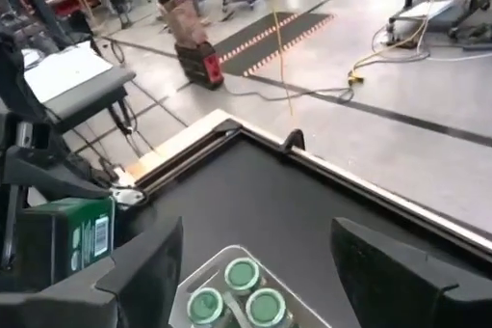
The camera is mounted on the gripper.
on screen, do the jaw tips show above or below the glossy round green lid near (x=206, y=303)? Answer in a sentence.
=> The jaw tips appear above the glossy round green lid near (x=206, y=303) in the image.
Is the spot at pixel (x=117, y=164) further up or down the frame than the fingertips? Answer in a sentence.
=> The spot at pixel (x=117, y=164) is further up in the frame.
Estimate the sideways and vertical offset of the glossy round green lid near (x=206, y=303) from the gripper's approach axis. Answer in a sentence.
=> The gripper should go 35 mm to the left and 215 mm down.
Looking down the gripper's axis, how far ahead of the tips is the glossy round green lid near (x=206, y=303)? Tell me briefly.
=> Around 195 mm to go.
